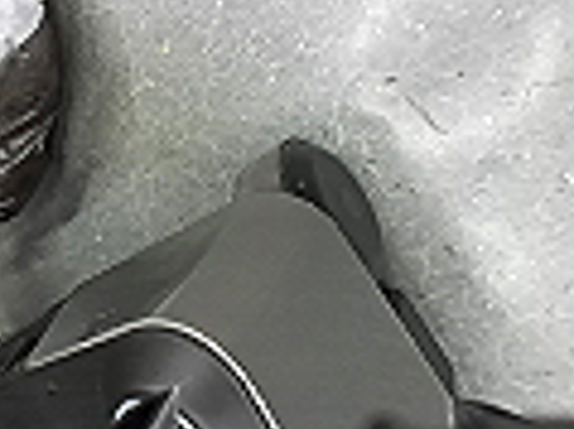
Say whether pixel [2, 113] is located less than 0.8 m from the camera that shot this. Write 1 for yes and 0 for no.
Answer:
1
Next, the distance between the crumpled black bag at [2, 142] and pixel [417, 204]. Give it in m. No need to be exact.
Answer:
0.44 m
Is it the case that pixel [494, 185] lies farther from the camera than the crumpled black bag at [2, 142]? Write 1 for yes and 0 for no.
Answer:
0
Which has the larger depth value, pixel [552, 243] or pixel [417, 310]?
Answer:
The farther one is pixel [417, 310].
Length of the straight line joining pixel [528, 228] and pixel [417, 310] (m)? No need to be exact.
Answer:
About 0.13 m, straight-line.
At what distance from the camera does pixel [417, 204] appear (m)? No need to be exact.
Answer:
Close to 0.40 m.
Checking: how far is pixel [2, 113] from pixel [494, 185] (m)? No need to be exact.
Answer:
My estimate is 0.48 m.
